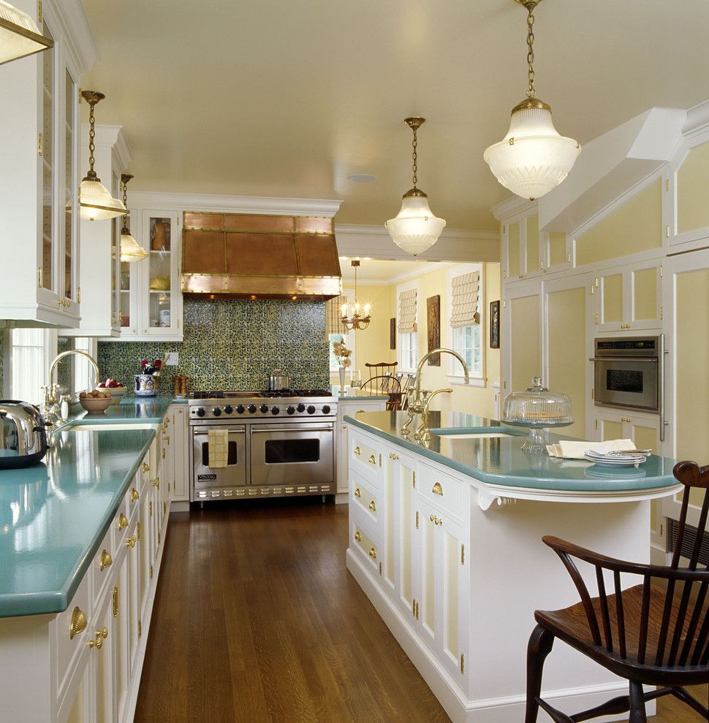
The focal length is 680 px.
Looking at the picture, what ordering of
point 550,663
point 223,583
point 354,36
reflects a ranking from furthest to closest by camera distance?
point 223,583 > point 354,36 > point 550,663

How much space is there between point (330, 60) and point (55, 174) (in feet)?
4.73

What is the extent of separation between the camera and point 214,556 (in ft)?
14.5

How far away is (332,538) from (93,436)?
2.25 meters

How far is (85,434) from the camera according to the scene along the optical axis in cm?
317

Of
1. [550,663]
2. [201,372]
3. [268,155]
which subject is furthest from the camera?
[201,372]

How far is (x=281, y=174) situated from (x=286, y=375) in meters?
1.98

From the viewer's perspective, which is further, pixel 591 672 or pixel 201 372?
pixel 201 372

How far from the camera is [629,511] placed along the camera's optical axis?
2.46 m

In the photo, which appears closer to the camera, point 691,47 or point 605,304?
point 691,47

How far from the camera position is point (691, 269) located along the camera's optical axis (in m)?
3.93

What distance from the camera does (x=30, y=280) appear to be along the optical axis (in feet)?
7.58

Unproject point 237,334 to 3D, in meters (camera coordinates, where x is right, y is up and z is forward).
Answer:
(-1.10, 0.26, 6.39)

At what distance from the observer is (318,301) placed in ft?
21.5

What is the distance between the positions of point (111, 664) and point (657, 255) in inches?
149

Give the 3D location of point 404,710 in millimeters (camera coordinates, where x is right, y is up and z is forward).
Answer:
(184, -1282, 2502)

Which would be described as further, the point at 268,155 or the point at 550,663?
the point at 268,155

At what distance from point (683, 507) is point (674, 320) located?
256cm

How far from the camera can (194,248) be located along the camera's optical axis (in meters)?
5.86

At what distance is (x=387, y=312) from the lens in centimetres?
1279

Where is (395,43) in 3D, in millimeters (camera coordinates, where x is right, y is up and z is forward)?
(184, 1446, 3094)

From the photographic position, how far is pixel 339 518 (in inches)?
216

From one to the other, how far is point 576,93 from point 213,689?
3406mm
